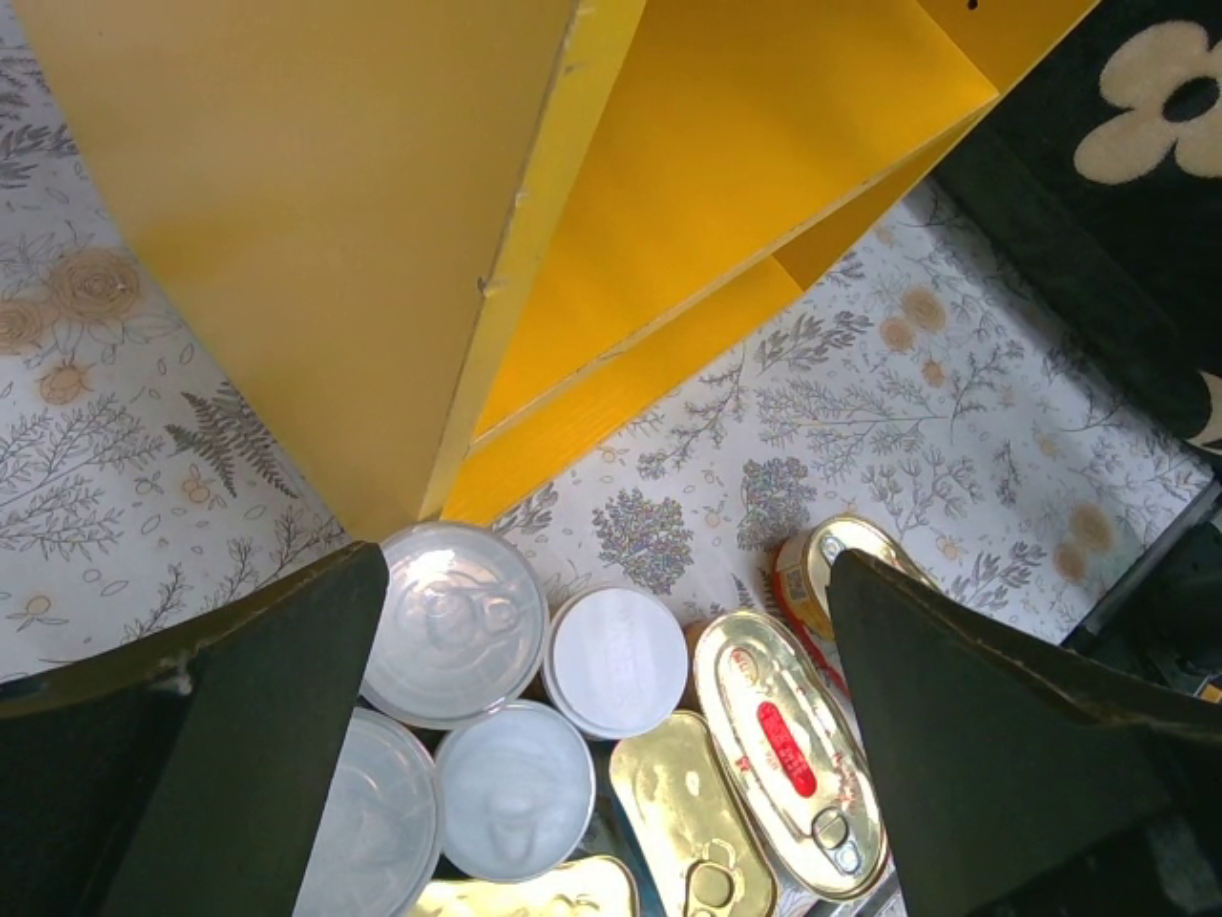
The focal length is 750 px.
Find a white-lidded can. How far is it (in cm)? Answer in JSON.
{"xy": [461, 639], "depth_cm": 23.9}
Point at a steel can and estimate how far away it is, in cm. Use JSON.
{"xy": [596, 883], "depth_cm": 31.1}
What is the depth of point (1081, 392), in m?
0.589
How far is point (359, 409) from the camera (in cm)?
22.0
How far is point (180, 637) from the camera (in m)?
0.095
